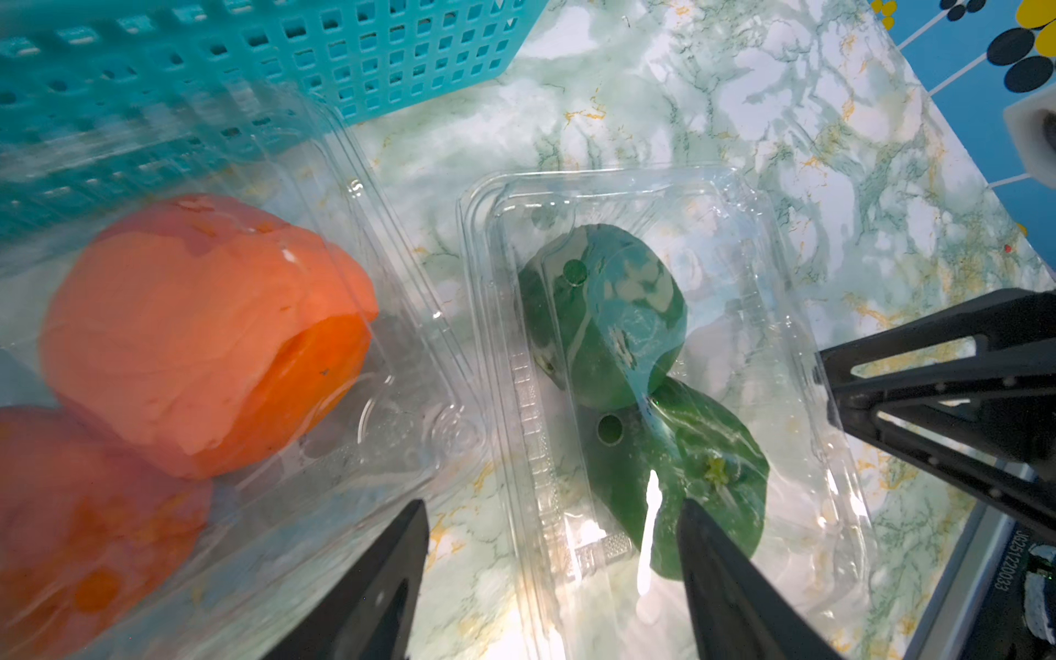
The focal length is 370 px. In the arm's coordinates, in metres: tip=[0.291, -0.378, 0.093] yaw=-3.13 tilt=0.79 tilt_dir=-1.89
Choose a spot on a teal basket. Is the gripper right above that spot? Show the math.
Teal basket: at (236, 47)
Going straight down, the gripper lands at: (491, 474)
Gap right in the picture ≈ -0.090 m
Gap up in the picture ≈ 0.117 m
Picture right, in the arm's axes = (cos(yaw), sin(yaw)) = (cos(-3.13), sin(-3.13)) = (-1.000, -0.012)
Picture up, in the arm's axes = (-sin(yaw), cos(yaw)) = (0.012, -1.000)
Move = gap right · picture right + gap up · picture up = -0.090 · (-1.000, -0.012) + 0.117 · (0.012, -1.000) = (0.091, -0.116) m
Target = tip + move = (0.291, -0.378) + (0.091, -0.116) = (0.382, -0.494) m
Length of the move = √(0.091² + (-0.116)²) = 0.147 m
Lined up (within 0.02 m)? 0.147 ≥ 0.02, so no
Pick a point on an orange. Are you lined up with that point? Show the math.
Orange: at (207, 331)
Going straight down, the gripper lands at: (491, 474)
Gap right in the picture ≈ -0.087 m
Gap up in the picture ≈ 0.044 m
Picture right, in the arm's axes = (cos(yaw), sin(yaw)) = (cos(-3.13), sin(-3.13)) = (-1.000, -0.012)
Picture up, in the arm's axes = (-sin(yaw), cos(yaw)) = (0.012, -1.000)
Move = gap right · picture right + gap up · picture up = -0.087 · (-1.000, -0.012) + 0.044 · (0.012, -1.000) = (0.088, -0.043) m
Target = tip + move = (0.291, -0.378) + (0.088, -0.043) = (0.379, -0.421) m
Length of the move = √(0.088² + (-0.043)²) = 0.098 m
Lined up (within 0.02 m)? 0.098 ≥ 0.02, so no
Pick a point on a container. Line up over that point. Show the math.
Container: at (599, 608)
Going straight down, the gripper lands at: (491, 474)
Gap right in the picture ≈ 0.052 m
Gap up in the picture ≈ -0.056 m
Picture right, in the arm's axes = (cos(yaw), sin(yaw)) = (cos(-3.13), sin(-3.13)) = (-1.000, -0.012)
Picture up, in the arm's axes = (-sin(yaw), cos(yaw)) = (0.012, -1.000)
Move = gap right · picture right + gap up · picture up = 0.052 · (-1.000, -0.012) + (-0.056) · (0.012, -1.000) = (-0.053, 0.055) m
Target = tip + move = (0.291, -0.378) + (-0.053, 0.055) = (0.238, -0.323) m
Length of the move = √((-0.053)² + 0.055²) = 0.076 m
Lined up before the move (within 0.02 m)? 0.076 ≥ 0.02, so no
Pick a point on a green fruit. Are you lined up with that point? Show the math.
Green fruit: at (680, 436)
Going straight down, the gripper lands at: (491, 474)
Gap right in the picture ≈ 0.067 m
Gap up in the picture ≈ 0.016 m
Picture right, in the arm's axes = (cos(yaw), sin(yaw)) = (cos(-3.13), sin(-3.13)) = (-1.000, -0.012)
Picture up, in the arm's axes = (-sin(yaw), cos(yaw)) = (0.012, -1.000)
Move = gap right · picture right + gap up · picture up = 0.067 · (-1.000, -0.012) + 0.016 · (0.012, -1.000) = (-0.067, -0.017) m
Target = tip + move = (0.291, -0.378) + (-0.067, -0.017) = (0.224, -0.395) m
Length of the move = √((-0.067)² + (-0.017)²) = 0.069 m
Lined up (within 0.02 m)? 0.069 ≥ 0.02, so no
